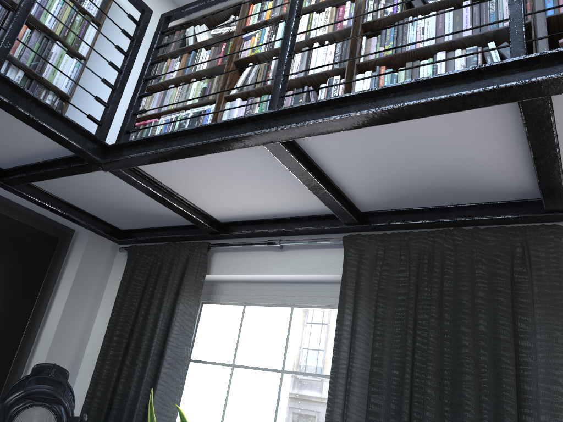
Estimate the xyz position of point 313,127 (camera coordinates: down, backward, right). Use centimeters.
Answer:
(-22, -167, 11)

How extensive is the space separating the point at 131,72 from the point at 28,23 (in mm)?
956

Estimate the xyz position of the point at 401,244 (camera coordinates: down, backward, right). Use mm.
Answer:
(243, -2220, 545)

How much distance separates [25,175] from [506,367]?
7.87 ft

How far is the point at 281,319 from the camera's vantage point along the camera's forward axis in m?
2.65

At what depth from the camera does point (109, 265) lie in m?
3.32

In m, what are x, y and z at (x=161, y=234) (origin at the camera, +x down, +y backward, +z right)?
(0.28, -3.16, -0.78)

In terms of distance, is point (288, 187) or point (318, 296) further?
point (318, 296)

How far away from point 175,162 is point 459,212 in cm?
132

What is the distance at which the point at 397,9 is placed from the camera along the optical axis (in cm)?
268

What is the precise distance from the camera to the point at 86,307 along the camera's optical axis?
314 cm

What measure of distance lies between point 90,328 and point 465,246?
2383 mm

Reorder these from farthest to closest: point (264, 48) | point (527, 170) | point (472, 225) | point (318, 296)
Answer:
point (264, 48) > point (318, 296) > point (472, 225) > point (527, 170)

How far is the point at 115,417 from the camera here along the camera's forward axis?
8.51ft

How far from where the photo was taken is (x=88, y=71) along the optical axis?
3326 millimetres

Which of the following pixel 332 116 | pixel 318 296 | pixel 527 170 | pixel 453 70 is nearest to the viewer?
pixel 332 116

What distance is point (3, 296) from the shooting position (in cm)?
282

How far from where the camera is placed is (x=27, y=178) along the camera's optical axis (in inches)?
102

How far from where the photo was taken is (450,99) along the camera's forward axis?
1421mm

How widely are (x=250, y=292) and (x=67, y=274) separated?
1.25 metres

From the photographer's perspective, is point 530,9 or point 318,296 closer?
point 530,9

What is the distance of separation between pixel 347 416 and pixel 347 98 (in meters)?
1.27
